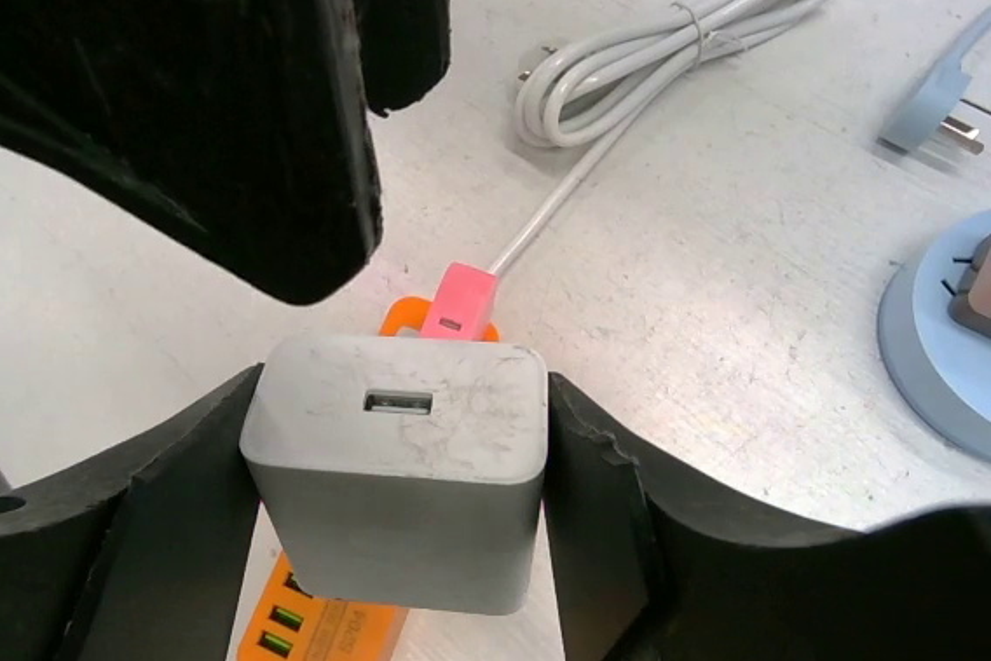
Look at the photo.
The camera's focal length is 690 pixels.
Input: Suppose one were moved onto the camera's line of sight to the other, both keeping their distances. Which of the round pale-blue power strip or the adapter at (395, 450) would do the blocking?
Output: the adapter
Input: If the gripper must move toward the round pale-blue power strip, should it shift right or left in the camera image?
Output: right
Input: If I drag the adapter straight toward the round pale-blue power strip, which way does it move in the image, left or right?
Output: right
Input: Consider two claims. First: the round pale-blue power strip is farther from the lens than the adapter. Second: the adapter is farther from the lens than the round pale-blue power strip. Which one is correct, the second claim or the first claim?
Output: the first claim
